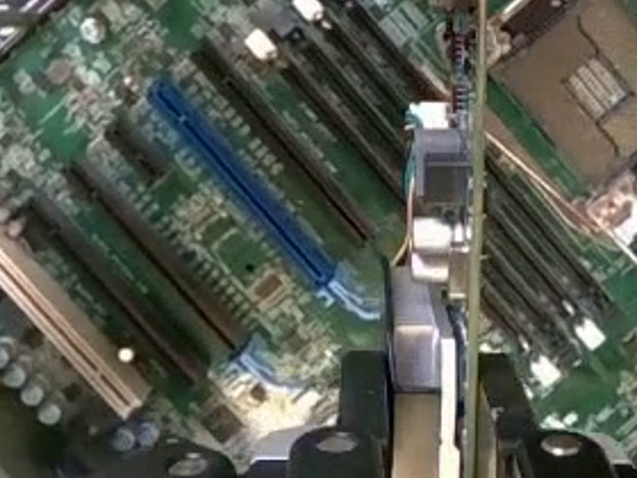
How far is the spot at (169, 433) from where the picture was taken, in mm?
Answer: About 342 mm.
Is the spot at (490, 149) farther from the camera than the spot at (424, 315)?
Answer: Yes
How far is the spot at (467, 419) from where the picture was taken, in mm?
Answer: 140 mm.
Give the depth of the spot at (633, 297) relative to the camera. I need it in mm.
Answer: 318 mm or so.
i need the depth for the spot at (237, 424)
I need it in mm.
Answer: Somewhere near 339 mm.
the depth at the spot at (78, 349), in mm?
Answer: Close to 324 mm.
